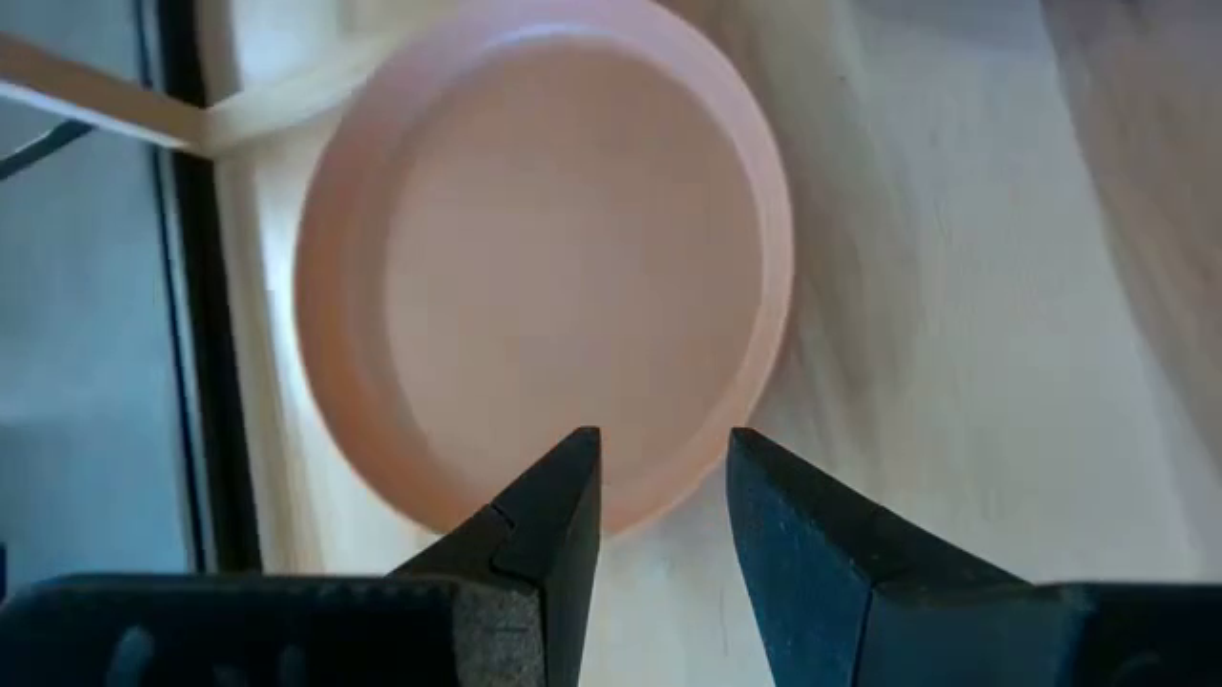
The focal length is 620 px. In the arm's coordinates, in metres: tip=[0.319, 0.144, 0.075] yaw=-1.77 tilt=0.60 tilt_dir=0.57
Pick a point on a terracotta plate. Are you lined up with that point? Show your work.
Terracotta plate: at (545, 275)
Spot straight below the gripper: (772, 429)
Gap right in the picture ≈ -0.078 m
Gap up in the picture ≈ 0.052 m
Picture right, in the arm's axes = (cos(yaw), sin(yaw)) = (cos(-1.77), sin(-1.77)) = (-0.198, -0.980)
Picture up, in the arm's axes = (-sin(yaw), cos(yaw)) = (0.980, -0.198)
Move = gap right · picture right + gap up · picture up = -0.078 · (-0.198, -0.980) + 0.052 · (0.980, -0.198) = (0.066, 0.066) m
Goal = tip + move = (0.319, 0.144) + (0.066, 0.066) = (0.385, 0.210) m
Distance to move = √(0.066² + 0.066²) = 0.093 m
Lined up (within 0.02 m)? 0.093 ≥ 0.02, so no
